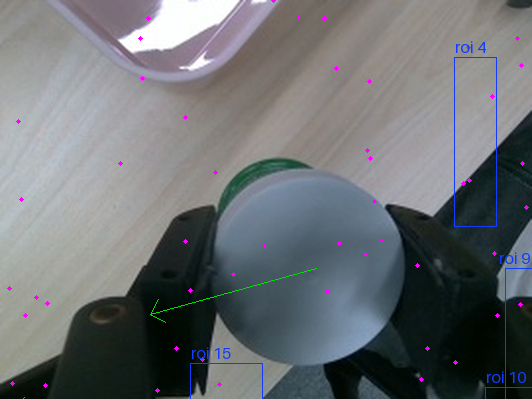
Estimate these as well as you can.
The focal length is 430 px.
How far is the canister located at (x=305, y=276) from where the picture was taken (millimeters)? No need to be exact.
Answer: 84 millimeters
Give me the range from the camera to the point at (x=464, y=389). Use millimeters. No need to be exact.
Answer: 75 millimeters
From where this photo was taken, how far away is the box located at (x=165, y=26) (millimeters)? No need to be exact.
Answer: 240 millimeters
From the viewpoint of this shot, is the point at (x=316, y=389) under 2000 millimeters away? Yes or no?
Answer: yes
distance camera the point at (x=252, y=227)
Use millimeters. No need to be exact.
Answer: 83 millimeters
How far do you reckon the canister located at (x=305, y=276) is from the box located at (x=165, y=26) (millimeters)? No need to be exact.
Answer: 202 millimeters
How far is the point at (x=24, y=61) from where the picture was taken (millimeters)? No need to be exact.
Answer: 230 millimeters
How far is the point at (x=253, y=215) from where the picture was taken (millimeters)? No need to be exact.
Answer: 82 millimeters
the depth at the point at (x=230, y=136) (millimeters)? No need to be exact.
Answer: 258 millimeters
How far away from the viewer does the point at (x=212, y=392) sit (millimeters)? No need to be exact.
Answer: 291 millimeters
